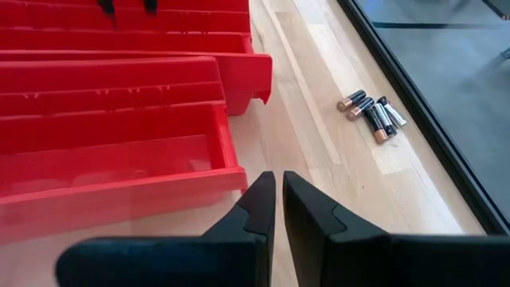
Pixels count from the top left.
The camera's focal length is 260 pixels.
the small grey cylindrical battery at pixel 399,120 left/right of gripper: Right.
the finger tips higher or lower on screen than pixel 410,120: Lower.
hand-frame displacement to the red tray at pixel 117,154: 0.146 m left; 0.046 m down; 0.139 m forward.
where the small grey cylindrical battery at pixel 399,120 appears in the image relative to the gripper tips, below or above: Above.
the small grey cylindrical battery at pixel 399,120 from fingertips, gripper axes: 0.187 m right; 0.042 m down; 0.244 m forward.
